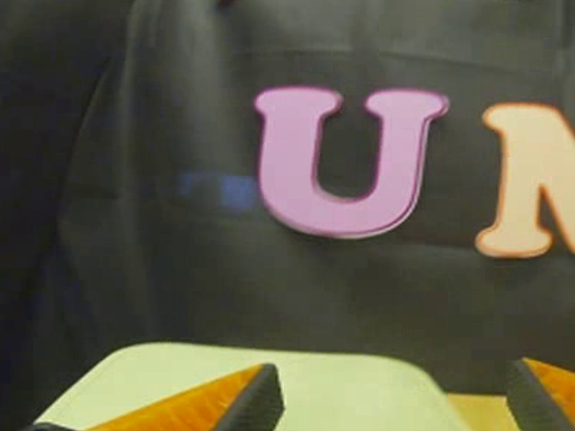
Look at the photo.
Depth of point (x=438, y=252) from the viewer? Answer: about 69.4 centimetres
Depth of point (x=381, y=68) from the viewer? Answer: about 71.5 centimetres
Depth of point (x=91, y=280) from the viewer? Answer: about 91.6 centimetres
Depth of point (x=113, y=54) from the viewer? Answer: about 87.7 centimetres
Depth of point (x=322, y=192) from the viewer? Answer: about 75.2 centimetres
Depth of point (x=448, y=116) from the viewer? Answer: about 66.2 centimetres
